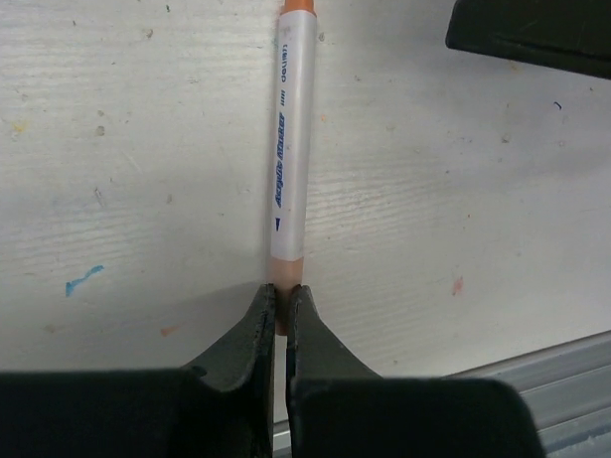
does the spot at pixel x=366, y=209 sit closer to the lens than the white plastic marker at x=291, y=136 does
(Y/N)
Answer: N
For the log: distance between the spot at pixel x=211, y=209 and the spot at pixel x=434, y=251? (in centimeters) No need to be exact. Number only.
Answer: 10
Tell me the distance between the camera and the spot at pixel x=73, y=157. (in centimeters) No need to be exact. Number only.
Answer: 13
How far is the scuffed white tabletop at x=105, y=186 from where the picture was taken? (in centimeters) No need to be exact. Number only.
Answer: 14
